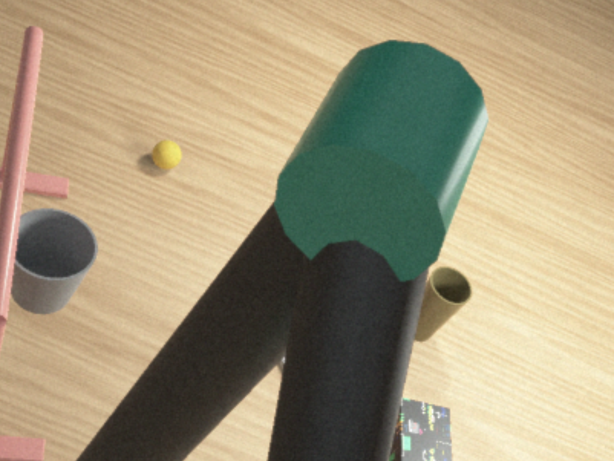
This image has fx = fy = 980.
**The ball at x=166, y=155 vs the spot at pixel x=415, y=71: how much deeper into the scene is the first? (in metres) A rough figure will do.**
0.9 m farther.

**How far apart, point to point, are the spot at pixel x=443, y=455 and the ball at x=166, y=155? (in metres) A rough figure will do.**
That's roughly 0.6 m.

**Depth-wise, the spot at pixel x=518, y=109 or the cup at x=437, y=307: which comes first?**
The closer one is the cup at x=437, y=307.

**Depth estimate for the spot at pixel x=414, y=28, please. (in metres) A rough figure will do.**
Estimated at 1.9 m.

**Between the spot at pixel x=149, y=349 and the spot at pixel x=398, y=132, which is nearer the lens?**
the spot at pixel x=398, y=132

**Say the depth of the spot at pixel x=518, y=363. (in metres) A rough figure will do.**
1.5 m.

**How far are the spot at pixel x=149, y=349 and the cup at x=437, y=307 from each other? (in metres) A rough figure will do.**
About 0.4 m apart.

